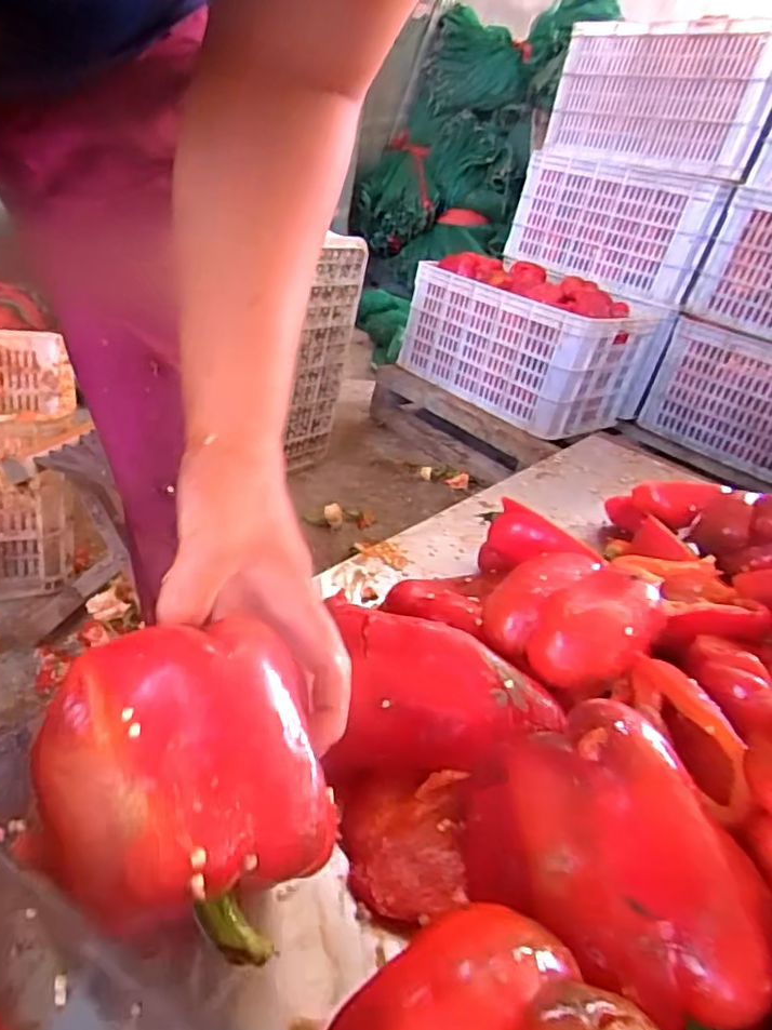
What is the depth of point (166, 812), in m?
0.190
